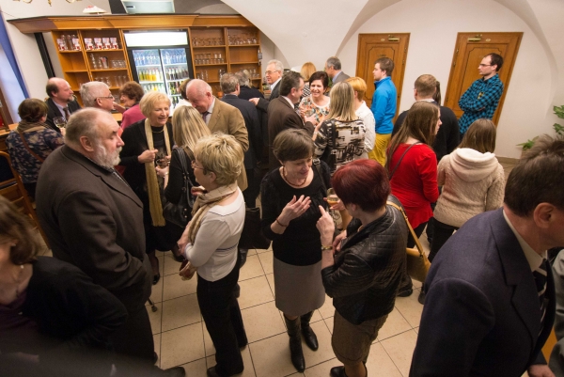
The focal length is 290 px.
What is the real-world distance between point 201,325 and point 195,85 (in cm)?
212

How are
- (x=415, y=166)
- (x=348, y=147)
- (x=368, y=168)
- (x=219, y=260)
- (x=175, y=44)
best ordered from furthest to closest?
(x=175, y=44) > (x=348, y=147) > (x=415, y=166) > (x=219, y=260) > (x=368, y=168)

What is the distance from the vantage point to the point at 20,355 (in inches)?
29.6

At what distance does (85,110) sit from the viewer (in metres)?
1.51

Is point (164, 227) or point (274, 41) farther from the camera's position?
point (274, 41)

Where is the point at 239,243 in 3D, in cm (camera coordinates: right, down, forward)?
(-28, 36, 187)

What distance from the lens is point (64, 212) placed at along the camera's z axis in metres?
1.25

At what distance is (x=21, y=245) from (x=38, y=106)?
2403mm

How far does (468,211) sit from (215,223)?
1.87 m

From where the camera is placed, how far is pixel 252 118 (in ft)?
10.7

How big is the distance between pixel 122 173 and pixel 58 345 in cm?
179

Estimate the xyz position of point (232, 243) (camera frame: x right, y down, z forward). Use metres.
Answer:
(-0.27, 0.30, 1.58)

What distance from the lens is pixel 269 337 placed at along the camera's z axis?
2.25 meters

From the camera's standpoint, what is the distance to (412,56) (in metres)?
5.89

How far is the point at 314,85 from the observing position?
3.24m

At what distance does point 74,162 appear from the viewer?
4.45ft

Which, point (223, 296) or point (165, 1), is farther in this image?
point (165, 1)

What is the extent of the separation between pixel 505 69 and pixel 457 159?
4673mm

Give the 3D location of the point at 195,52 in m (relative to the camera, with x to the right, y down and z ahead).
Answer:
(-1.94, -3.07, 6.43)

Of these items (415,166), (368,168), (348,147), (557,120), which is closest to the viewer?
(368,168)

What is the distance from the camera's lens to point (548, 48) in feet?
15.5

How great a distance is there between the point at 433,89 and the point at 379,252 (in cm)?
236

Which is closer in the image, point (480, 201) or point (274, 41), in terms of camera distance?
point (480, 201)
